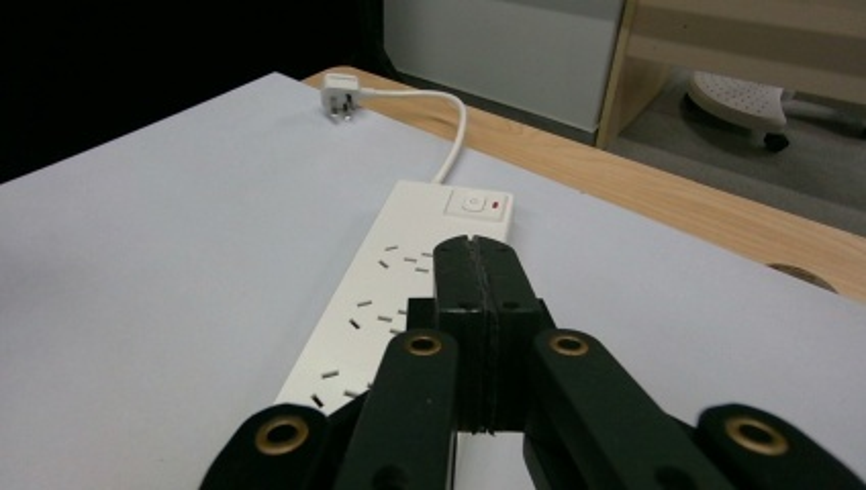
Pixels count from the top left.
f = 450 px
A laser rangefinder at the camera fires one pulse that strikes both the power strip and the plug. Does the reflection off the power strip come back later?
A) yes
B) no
B)
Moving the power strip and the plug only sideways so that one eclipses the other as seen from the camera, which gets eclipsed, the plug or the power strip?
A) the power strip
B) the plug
B)
